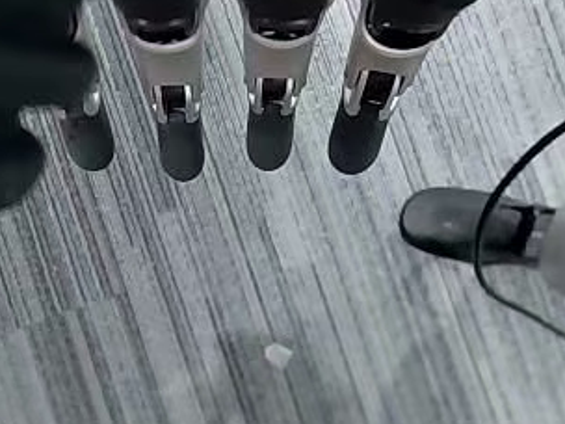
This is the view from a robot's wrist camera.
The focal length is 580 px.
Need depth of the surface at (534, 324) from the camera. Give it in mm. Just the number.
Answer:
613
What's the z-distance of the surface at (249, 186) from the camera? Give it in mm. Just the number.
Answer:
630
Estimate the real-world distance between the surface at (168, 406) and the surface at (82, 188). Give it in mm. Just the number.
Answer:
255
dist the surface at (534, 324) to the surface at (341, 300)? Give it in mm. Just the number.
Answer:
177
